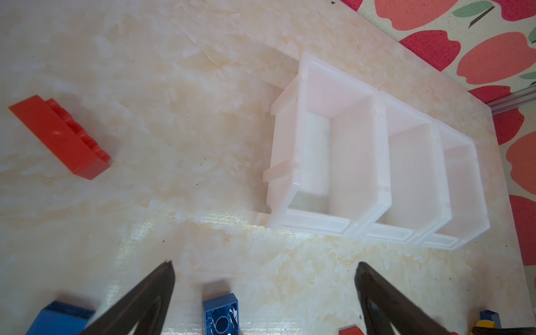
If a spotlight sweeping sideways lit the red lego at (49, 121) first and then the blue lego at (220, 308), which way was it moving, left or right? right
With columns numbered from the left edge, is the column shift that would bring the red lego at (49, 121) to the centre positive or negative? positive
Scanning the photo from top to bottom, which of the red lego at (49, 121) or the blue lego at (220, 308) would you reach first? the red lego
